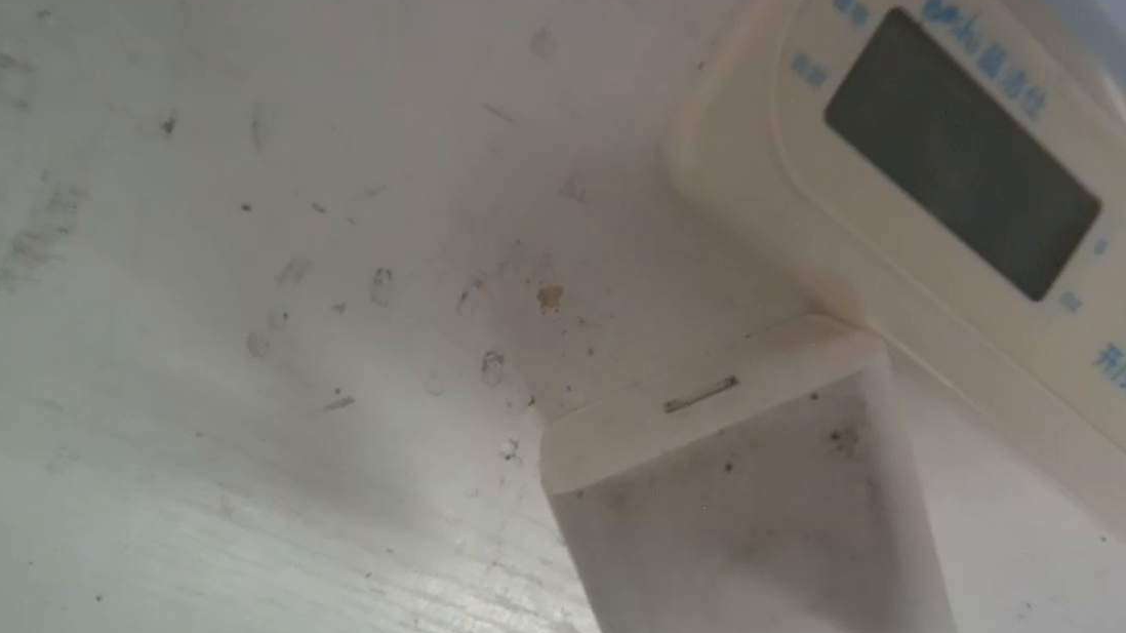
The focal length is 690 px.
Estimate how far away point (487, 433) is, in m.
0.122
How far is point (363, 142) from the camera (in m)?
0.109
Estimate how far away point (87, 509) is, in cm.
11.4
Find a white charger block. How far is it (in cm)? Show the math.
Pixel: (732, 487)
Endpoints: (600, 624), (921, 496)
Size in the image = sqrt((921 - 600)^2 + (624 - 496)^2) = 346 px
True size: about 5.2 cm
Depth = focal length * true size / size in the image = 690 * 5.2 / 346 = 10.4 cm
